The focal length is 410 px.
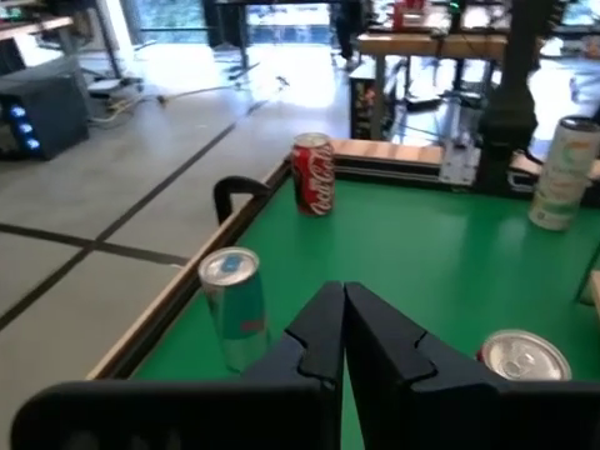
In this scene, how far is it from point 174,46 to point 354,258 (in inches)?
229.85

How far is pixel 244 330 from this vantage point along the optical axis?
378mm

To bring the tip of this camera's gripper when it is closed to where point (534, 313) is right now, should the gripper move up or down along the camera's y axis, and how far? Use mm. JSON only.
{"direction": "down", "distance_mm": 83}

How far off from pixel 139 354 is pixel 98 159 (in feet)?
10.539

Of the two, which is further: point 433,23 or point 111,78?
point 111,78

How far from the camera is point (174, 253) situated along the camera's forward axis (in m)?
2.057

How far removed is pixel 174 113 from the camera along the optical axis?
163.15 inches

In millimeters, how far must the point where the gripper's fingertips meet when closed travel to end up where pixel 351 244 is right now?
510

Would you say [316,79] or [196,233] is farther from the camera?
[316,79]

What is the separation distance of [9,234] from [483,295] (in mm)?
2693

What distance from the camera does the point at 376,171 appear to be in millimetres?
794

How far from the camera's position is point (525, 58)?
1.892 ft

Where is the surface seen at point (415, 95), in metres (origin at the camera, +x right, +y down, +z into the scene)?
(0.988, -1.105, 3.448)

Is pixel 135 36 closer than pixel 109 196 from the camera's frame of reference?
No

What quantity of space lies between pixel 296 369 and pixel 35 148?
4.030 m

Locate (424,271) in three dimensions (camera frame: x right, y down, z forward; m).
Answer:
(0.169, 0.063, 0.547)

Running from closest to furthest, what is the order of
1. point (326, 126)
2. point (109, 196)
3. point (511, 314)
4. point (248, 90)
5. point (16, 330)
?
point (511, 314), point (16, 330), point (109, 196), point (326, 126), point (248, 90)

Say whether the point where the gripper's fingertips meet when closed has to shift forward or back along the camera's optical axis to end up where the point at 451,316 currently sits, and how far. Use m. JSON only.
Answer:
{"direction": "forward", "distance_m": 0.362}

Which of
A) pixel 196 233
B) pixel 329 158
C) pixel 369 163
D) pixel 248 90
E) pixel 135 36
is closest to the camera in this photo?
pixel 329 158

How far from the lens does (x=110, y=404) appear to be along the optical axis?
35 mm

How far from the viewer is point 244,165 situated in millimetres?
2884

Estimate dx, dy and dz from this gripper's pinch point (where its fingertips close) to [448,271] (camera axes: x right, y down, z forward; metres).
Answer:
(0.189, 0.043, 0.434)

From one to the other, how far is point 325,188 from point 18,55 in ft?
13.793

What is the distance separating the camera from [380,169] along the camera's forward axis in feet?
2.642

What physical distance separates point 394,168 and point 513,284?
0.351m

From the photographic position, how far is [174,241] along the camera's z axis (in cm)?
213.8

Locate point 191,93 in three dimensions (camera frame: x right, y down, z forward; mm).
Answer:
(-1246, -1522, 4681)
